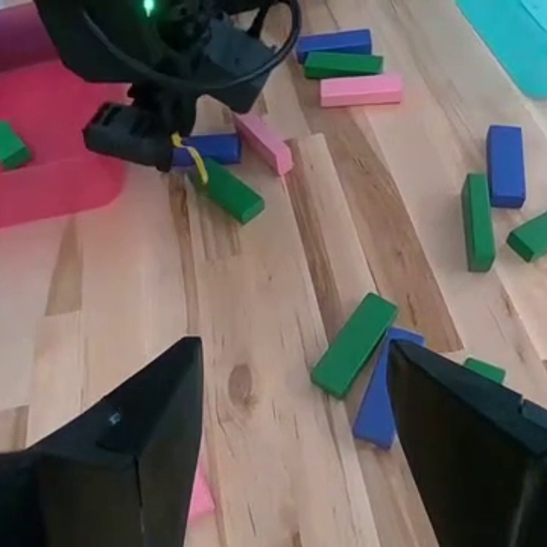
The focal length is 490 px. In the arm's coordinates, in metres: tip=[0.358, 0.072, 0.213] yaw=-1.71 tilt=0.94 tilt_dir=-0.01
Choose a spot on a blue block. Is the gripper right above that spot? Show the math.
Blue block: at (505, 137)
Spot straight below the gripper: (343, 504)
Gap right in the image ≈ 0.153 m
Gap up in the image ≈ 0.269 m
Image right, in the arm's axes = (cos(yaw), sin(yaw)) = (cos(-1.71), sin(-1.71)) = (-0.139, -0.990)
Image up, in the arm's axes = (-sin(yaw), cos(yaw)) = (0.990, -0.139)
Move = gap right × image right + gap up × image up = 0.153 × (-0.139, -0.990) + 0.269 × (0.990, -0.139) = (0.245, -0.189) m
Target = tip + move = (0.358, 0.072) + (0.245, -0.189) = (0.603, -0.117) m
Distance to move = √(0.245² + (-0.189)²) = 0.309 m
Lined up (within 0.02 m)? 0.309 ≥ 0.02, so no
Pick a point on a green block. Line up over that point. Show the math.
Green block: at (336, 371)
Spot straight below the gripper: (343, 504)
Gap right in the image ≈ 0.002 m
Gap up in the image ≈ 0.078 m
Image right, in the arm's axes = (cos(yaw), sin(yaw)) = (cos(-1.71), sin(-1.71)) = (-0.139, -0.990)
Image up, in the arm's axes = (-sin(yaw), cos(yaw)) = (0.990, -0.139)
Move = gap right × image right + gap up × image up = 0.002 × (-0.139, -0.990) + 0.078 × (0.990, -0.139) = (0.077, -0.013) m
Target = tip + move = (0.358, 0.072) + (0.077, -0.013) = (0.435, 0.059) m
Distance to move = √(0.077² + (-0.013)²) = 0.078 m
Lined up before moving (within 0.02 m)? 0.078 ≥ 0.02, so no
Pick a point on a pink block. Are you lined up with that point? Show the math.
Pink block: at (366, 90)
Spot straight below the gripper: (343, 504)
Gap right in the image ≈ 0.050 m
Gap up in the image ≈ 0.346 m
Image right, in the arm's axes = (cos(yaw), sin(yaw)) = (cos(-1.71), sin(-1.71)) = (-0.139, -0.990)
Image up, in the arm's axes = (-sin(yaw), cos(yaw)) = (0.990, -0.139)
Move = gap right × image right + gap up × image up = 0.050 × (-0.139, -0.990) + 0.346 × (0.990, -0.139) = (0.336, -0.098) m
Target = tip + move = (0.358, 0.072) + (0.336, -0.098) = (0.694, -0.026) m
Distance to move = √(0.336² + (-0.098)²) = 0.350 m
Lined up (within 0.02 m)? 0.350 ≥ 0.02, so no
